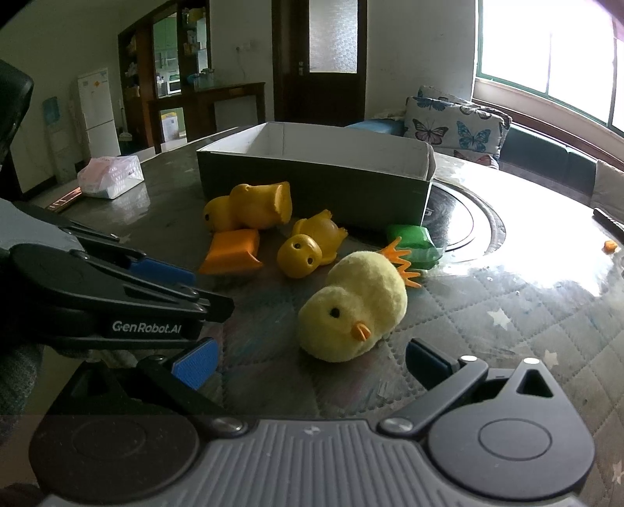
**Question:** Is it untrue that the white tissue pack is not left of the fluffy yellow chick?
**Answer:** Yes

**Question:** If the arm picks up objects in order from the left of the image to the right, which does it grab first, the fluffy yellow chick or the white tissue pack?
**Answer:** The white tissue pack

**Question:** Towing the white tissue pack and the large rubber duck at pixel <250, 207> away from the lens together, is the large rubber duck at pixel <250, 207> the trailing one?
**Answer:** Yes

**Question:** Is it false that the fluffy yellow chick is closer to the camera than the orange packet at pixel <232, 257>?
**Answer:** No

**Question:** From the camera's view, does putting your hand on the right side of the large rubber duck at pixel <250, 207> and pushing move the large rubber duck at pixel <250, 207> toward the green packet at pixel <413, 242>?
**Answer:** No

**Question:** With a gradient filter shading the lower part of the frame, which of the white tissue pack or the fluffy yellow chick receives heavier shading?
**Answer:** The fluffy yellow chick

